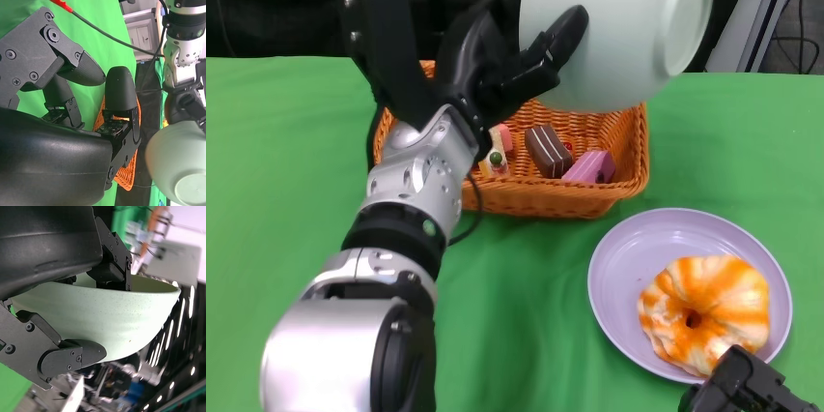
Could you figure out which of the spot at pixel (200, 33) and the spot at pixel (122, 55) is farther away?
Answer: The spot at pixel (122, 55).
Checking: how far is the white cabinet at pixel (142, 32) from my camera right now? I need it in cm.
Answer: 218.6 cm.
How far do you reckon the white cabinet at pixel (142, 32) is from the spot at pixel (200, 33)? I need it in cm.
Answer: 213.4 cm.
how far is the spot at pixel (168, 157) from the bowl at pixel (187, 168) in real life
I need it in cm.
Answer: 3.7 cm.
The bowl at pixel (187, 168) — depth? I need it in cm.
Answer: 28.6 cm.
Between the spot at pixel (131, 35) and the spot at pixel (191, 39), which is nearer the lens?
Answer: The spot at pixel (191, 39).
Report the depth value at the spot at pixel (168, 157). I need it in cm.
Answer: 31.0 cm.
